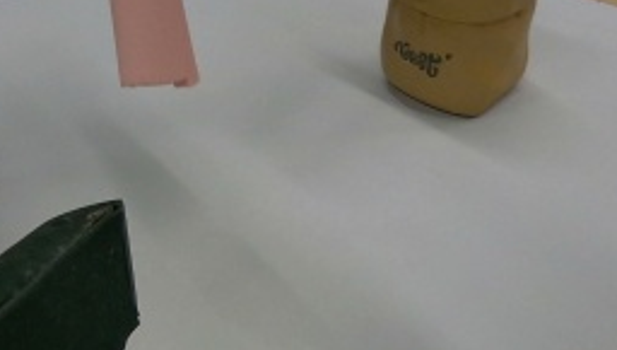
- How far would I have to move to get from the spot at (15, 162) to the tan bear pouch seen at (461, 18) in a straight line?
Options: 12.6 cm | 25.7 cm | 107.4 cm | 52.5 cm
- 25.7 cm
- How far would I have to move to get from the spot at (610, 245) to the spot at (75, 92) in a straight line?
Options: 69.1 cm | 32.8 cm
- 32.8 cm
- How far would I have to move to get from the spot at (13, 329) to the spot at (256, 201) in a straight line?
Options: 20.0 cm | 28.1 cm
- 20.0 cm
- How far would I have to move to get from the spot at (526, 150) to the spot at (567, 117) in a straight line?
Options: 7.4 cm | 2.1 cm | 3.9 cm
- 3.9 cm
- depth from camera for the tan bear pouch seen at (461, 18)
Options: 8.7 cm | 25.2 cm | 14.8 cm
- 25.2 cm
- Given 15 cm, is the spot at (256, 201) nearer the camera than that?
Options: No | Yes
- No
